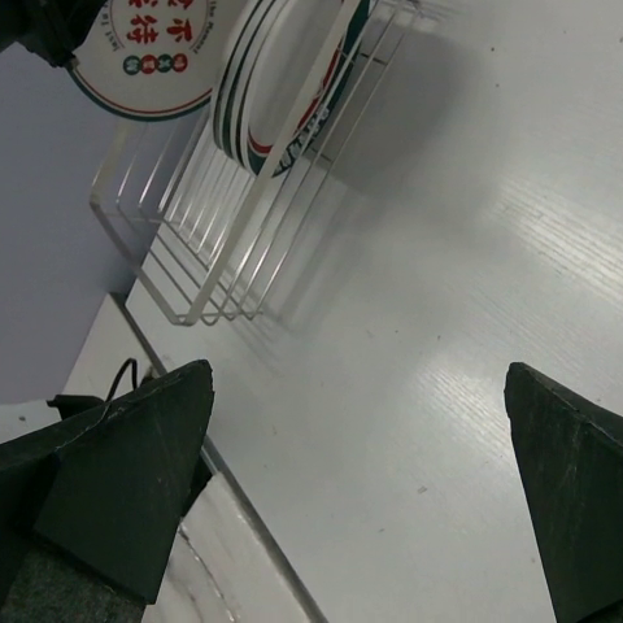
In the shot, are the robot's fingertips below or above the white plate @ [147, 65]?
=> below
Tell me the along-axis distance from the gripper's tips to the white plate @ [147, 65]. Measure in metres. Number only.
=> 0.361
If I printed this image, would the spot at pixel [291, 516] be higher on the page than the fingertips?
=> no
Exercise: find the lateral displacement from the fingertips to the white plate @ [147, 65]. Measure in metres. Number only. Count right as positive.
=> -0.196
